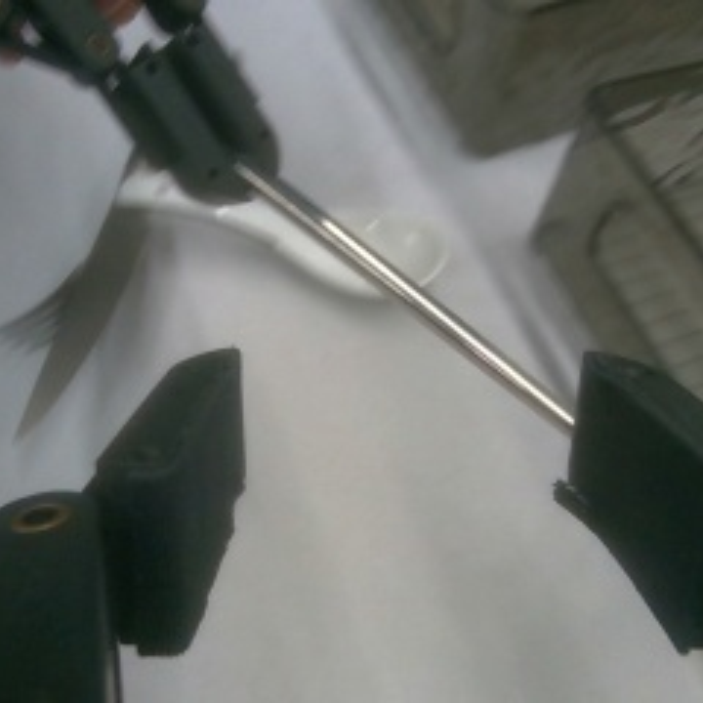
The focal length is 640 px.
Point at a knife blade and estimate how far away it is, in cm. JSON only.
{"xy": [95, 294], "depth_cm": 25.3}
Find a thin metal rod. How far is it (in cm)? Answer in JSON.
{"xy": [288, 200], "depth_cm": 16.1}
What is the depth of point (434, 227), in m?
0.27
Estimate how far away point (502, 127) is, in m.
0.28
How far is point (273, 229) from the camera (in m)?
0.27
